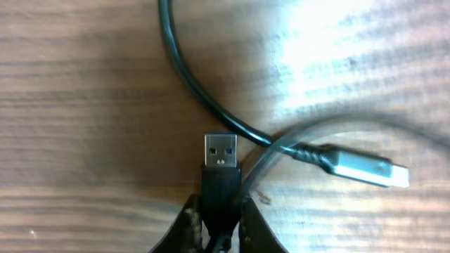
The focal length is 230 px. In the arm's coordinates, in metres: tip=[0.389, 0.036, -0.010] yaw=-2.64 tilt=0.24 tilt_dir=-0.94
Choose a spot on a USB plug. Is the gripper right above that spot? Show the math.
USB plug: pixel (219, 152)
Where the gripper would land: (223, 207)
Offset right in the image ≈ -0.001 m
Offset up in the image ≈ 0.026 m
Image right, in the arm's axes = (cos(yaw), sin(yaw)) = (cos(-2.64), sin(-2.64)) = (-0.877, -0.481)
Image up, in the arm's axes = (-sin(yaw), cos(yaw)) = (0.481, -0.877)
Move = offset right * image right + offset up * image up = -0.001 * (-0.877, -0.481) + 0.026 * (0.481, -0.877) = (0.013, -0.022) m
Goal = tip + move = (0.389, 0.036) + (0.013, -0.022) = (0.402, 0.014) m
Length of the move = sqrt(0.013^2 + (-0.022)^2) = 0.026 m
Lined up (within 0.02 m)? 0.026 >= 0.02, so no
